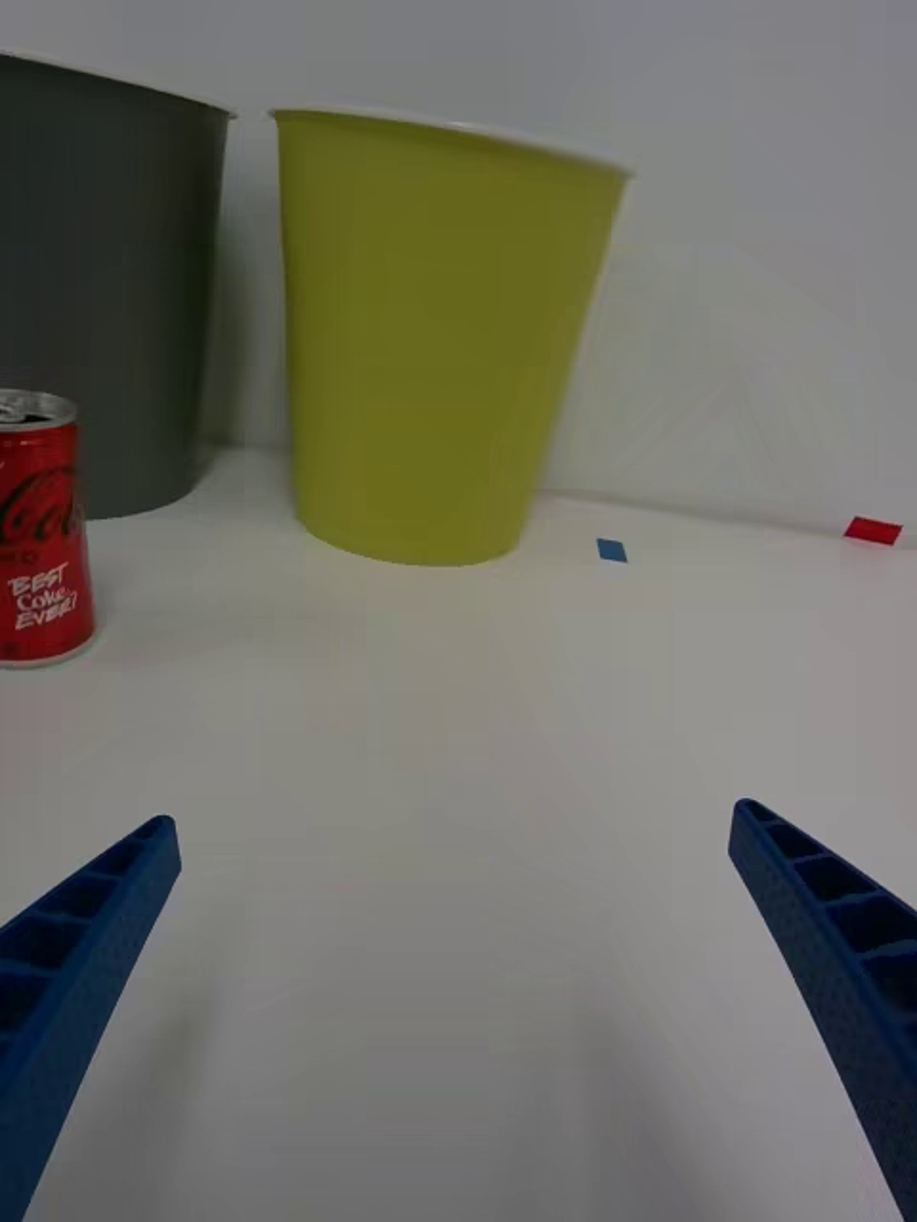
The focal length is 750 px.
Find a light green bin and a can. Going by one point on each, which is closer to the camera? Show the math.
Light green bin: at (442, 344), depth ≈ 39.3 cm
Can: at (39, 531), depth ≈ 28.5 cm
Depths: 28.5 < 39.3
Closer: can
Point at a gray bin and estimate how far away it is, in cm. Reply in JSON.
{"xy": [96, 287], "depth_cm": 38.5}
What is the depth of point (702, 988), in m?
0.224
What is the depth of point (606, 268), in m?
0.535
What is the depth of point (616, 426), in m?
0.594
